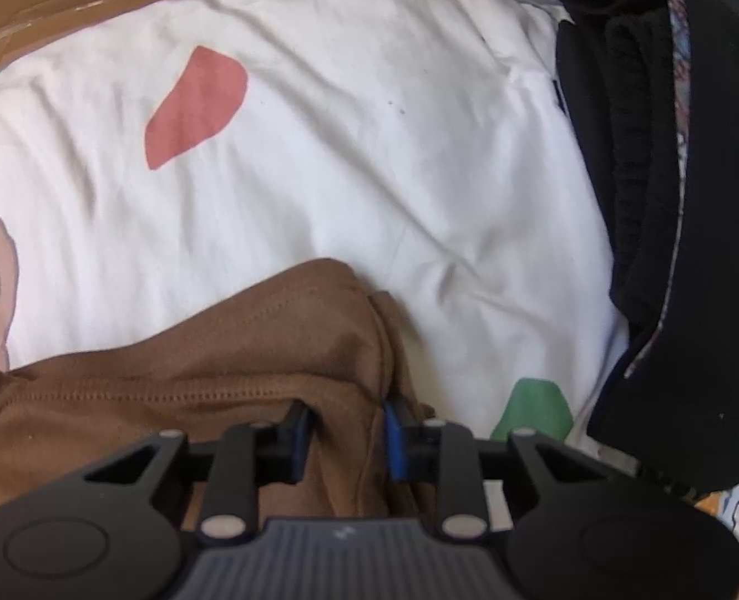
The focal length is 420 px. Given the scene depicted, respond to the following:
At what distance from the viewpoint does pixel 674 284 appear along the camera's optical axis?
13.5 centimetres

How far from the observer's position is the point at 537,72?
0.702 feet

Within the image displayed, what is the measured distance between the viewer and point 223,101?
0.194 m

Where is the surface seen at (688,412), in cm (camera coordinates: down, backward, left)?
(5.1, -14.9, -15.4)

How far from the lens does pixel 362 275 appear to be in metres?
0.191

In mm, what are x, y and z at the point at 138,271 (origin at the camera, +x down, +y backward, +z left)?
(-15, -179, 112)

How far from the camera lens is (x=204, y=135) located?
19.2cm

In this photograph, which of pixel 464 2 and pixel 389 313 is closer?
pixel 389 313

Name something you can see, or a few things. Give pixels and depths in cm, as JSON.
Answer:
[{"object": "white printed sheet", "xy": [376, 151], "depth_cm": 20.0}, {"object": "brown garment", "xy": [182, 379], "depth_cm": 15.3}]

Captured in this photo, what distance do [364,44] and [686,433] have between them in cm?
26.7

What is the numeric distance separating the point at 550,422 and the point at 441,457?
0.126 meters

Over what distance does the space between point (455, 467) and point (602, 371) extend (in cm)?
15.6

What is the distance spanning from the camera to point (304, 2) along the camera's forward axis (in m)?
0.204

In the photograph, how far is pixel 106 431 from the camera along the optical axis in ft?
0.459

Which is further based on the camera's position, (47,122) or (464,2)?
(464,2)

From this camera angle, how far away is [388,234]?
0.638ft

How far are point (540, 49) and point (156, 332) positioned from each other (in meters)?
0.282
